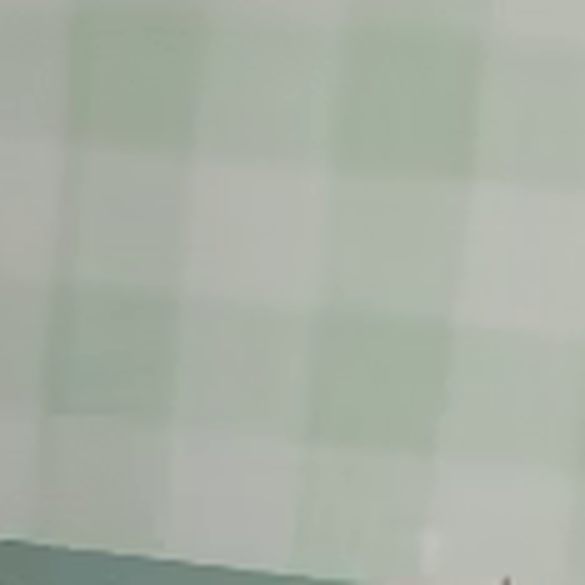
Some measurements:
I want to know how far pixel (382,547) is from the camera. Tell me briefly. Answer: Roughly 0.341 metres.
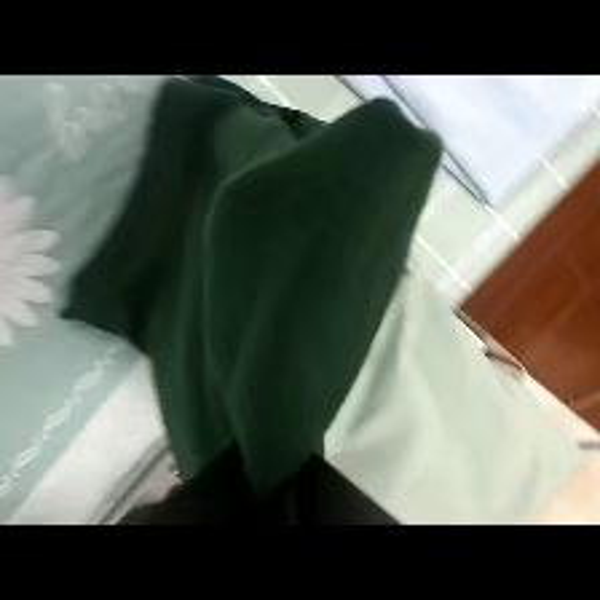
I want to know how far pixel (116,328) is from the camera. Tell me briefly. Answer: Roughly 0.430 metres.
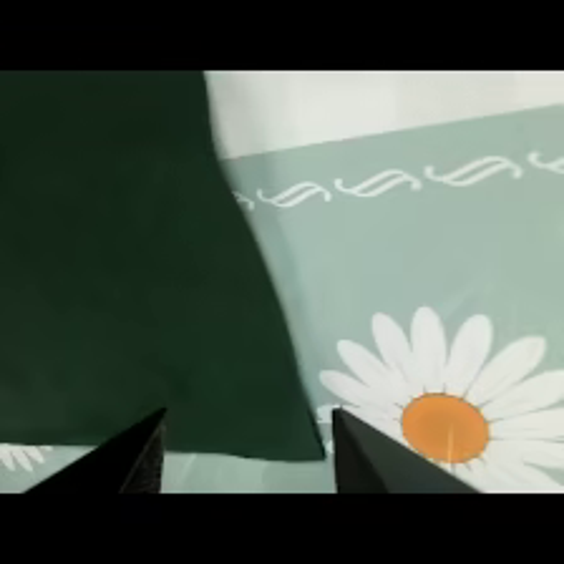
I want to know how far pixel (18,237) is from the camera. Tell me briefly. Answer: Roughly 0.326 metres.
